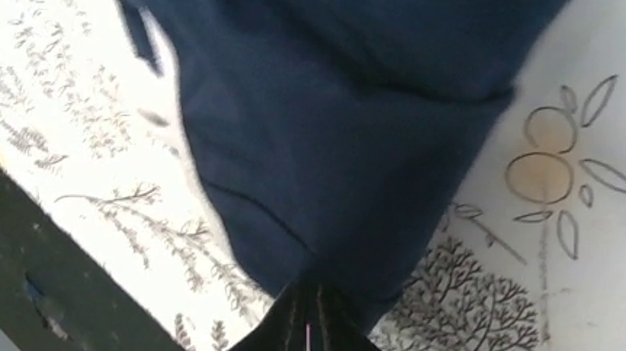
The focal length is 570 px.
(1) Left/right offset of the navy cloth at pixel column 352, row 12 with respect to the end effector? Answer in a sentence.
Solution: The sideways correction needed to align the end effector with the navy cloth is 0.4 inches right.
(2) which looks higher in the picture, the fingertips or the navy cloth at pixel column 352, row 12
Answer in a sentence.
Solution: The navy cloth at pixel column 352, row 12 is higher in the picture.
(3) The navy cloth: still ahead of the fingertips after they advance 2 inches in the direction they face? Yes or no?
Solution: no
